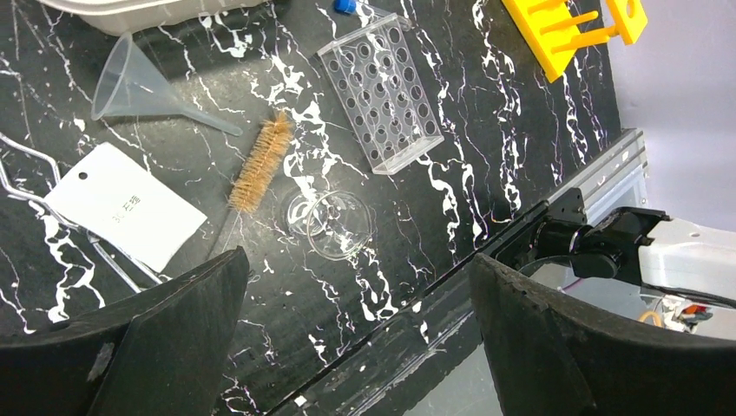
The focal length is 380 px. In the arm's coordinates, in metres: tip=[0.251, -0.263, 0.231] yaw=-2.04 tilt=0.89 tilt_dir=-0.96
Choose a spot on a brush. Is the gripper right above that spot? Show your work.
Brush: pixel (272, 145)
Spot straight below the gripper: (242, 208)
Gap right in the picture ≈ 0.026 m
Gap up in the picture ≈ 0.053 m
Picture right, in the arm's axes = (cos(yaw), sin(yaw)) = (cos(-2.04), sin(-2.04)) = (-0.452, -0.892)
Picture up, in the arm's axes = (-sin(yaw), cos(yaw)) = (0.892, -0.452)
Move = gap right · picture right + gap up · picture up = 0.026 · (-0.452, -0.892) + 0.053 · (0.892, -0.452) = (0.036, -0.047) m
Goal = tip + move = (0.251, -0.263) + (0.036, -0.047) = (0.287, -0.310) m
Length of the move = √(0.036² + (-0.047)²) = 0.059 m
Lined up (within 0.02 m)? 0.059 ≥ 0.02, so no
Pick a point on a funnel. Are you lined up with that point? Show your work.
Funnel: pixel (134, 93)
Spot straight below the gripper: (242, 208)
Gap right in the picture ≈ -0.074 m
Gap up in the picture ≈ 0.085 m
Picture right, in the arm's axes = (cos(yaw), sin(yaw)) = (cos(-2.04), sin(-2.04)) = (-0.452, -0.892)
Picture up, in the arm's axes = (-sin(yaw), cos(yaw)) = (0.892, -0.452)
Move = gap right · picture right + gap up · picture up = -0.074 · (-0.452, -0.892) + 0.085 · (0.892, -0.452) = (0.109, 0.028) m
Goal = tip + move = (0.251, -0.263) + (0.109, 0.028) = (0.360, -0.235) m
Length of the move = √(0.109² + 0.028²) = 0.113 m
Lined up (within 0.02 m)? 0.113 ≥ 0.02, so no
